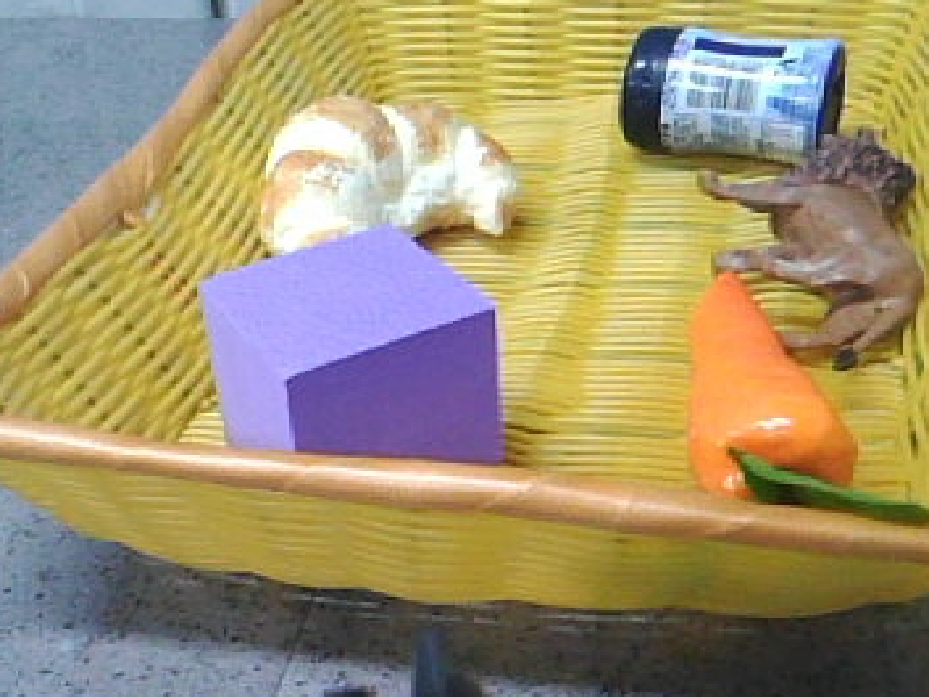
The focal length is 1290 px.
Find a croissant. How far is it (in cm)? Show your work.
Location: (356, 164)
Edge pixels: (267, 177), (509, 156)
Apparent size = √((509 − 267)² + (177 − 156)²) = 243 px
Physical size ≈ 9.1 cm
Distance = focal length × physical size / apparent size = 1290 × 9.1 / 243 = 48.3 cm
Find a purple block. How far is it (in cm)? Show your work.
Location: (356, 348)
Edge pixels: (211, 344), (496, 344)
Apparent size = 496 − 211 = 285 px
Physical size ≈ 7.5 cm
Distance = focal length × physical size / apparent size = 1290 × 7.5 / 285 = 33.9 cm
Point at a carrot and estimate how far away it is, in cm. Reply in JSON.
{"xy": [753, 401], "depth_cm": 32.5}
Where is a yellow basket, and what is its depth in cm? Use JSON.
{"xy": [64, 382], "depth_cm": 36.9}
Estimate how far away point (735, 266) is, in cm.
44.5
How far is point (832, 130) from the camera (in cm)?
50.2
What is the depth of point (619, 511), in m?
0.266
